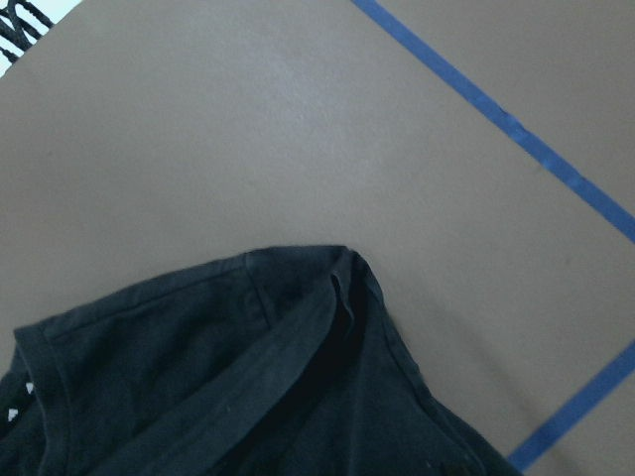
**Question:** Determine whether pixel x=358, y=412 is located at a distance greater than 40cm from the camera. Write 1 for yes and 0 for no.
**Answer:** 0

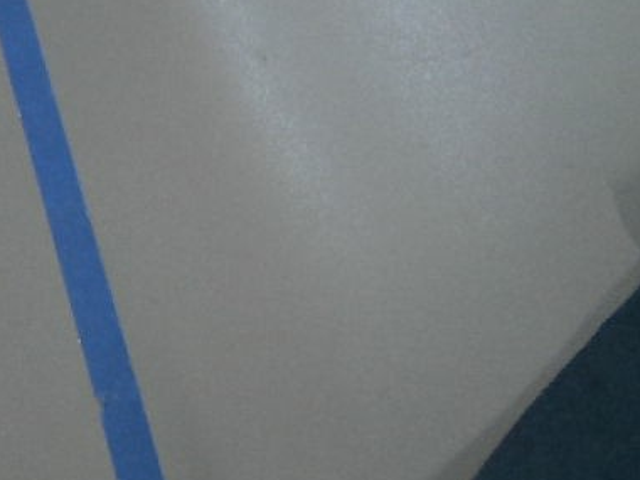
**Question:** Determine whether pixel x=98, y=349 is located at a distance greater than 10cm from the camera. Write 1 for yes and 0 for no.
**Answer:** 1

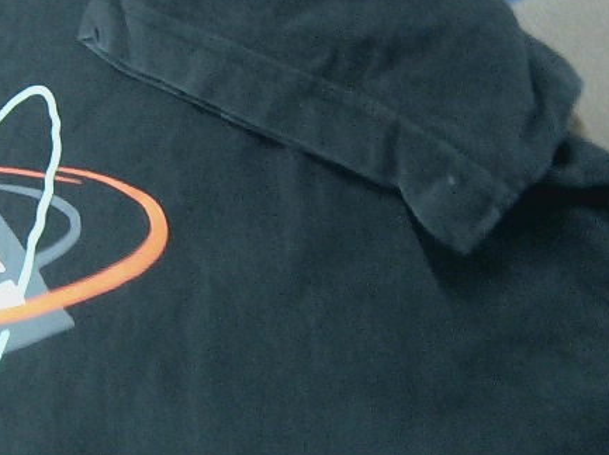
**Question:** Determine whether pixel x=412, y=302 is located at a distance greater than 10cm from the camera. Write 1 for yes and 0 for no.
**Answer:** 1

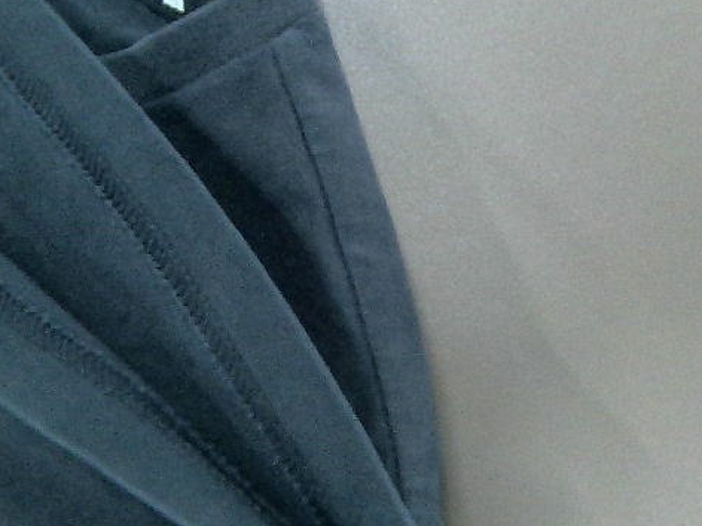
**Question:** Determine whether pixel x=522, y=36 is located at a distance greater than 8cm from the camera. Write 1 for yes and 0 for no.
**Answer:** 1

